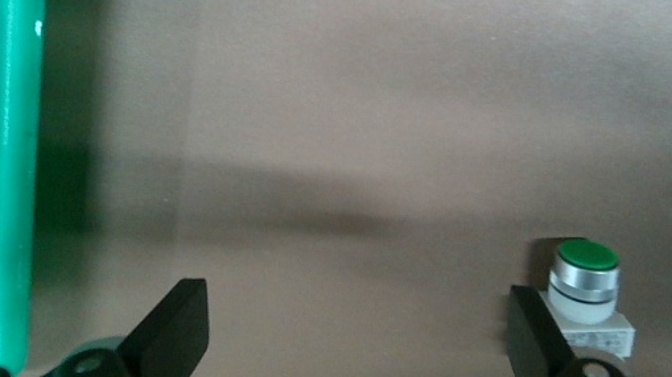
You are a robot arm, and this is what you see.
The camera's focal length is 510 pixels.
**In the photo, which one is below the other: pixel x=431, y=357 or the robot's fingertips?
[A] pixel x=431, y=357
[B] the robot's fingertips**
A

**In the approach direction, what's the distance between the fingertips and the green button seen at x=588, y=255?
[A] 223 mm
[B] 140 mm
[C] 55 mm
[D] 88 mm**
C

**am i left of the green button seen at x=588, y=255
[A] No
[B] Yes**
B

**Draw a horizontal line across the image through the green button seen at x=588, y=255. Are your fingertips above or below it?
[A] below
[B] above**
A

